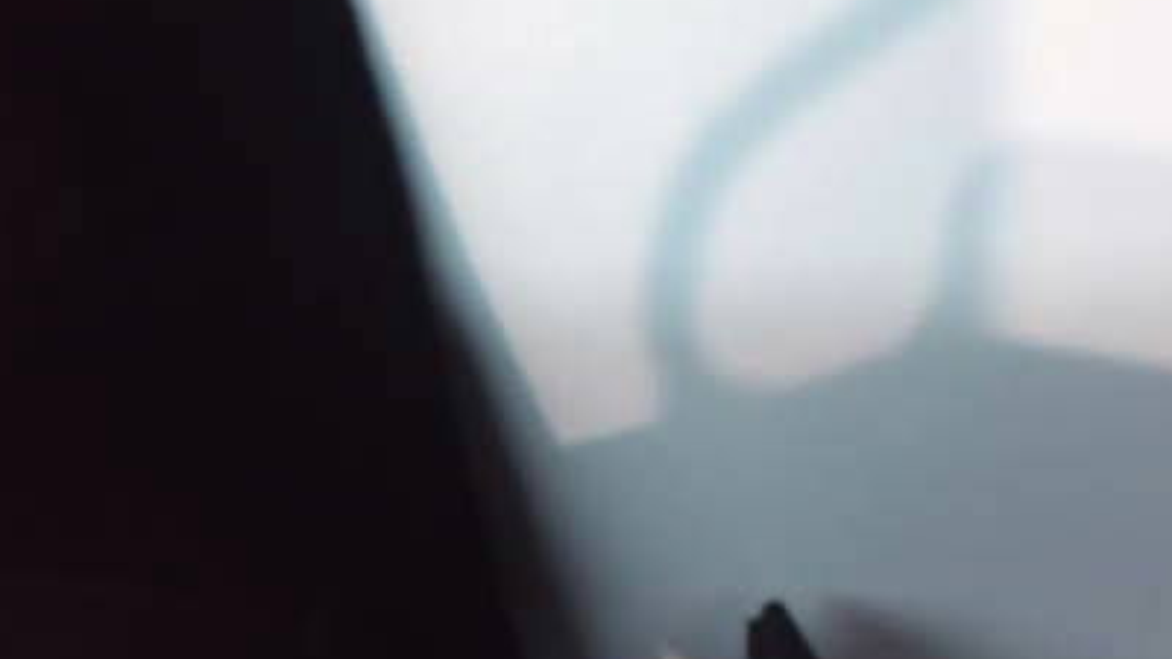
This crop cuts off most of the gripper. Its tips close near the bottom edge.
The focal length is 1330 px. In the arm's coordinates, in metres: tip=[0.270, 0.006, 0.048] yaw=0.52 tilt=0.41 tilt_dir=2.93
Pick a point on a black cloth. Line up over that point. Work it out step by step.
Black cloth: pixel (98, 461)
Where the gripper would land: (664, 495)
Error right in the picture ≈ -0.057 m
Error up in the picture ≈ -0.005 m, ignoring height (the point only appears above the landing spot because of the viewpoint)
Picture right, in the arm's axes = (cos(yaw), sin(yaw)) = (cos(0.52), sin(0.52)) = (0.868, 0.497)
Picture up, in the arm's axes = (-sin(yaw), cos(yaw)) = (-0.497, 0.868)
Move = error right × picture right + error up × picture up = -0.057 × (0.868, 0.497) + (-0.005) × (-0.497, 0.868) = (-0.047, -0.033) m
Target = tip + move = (0.270, 0.006) + (-0.047, -0.033) = (0.223, -0.027) m
Length of the move = √((-0.047)² + (-0.033)²) = 0.057 m
Already lined up (within 0.02 m)? 0.057 ≥ 0.02, so no
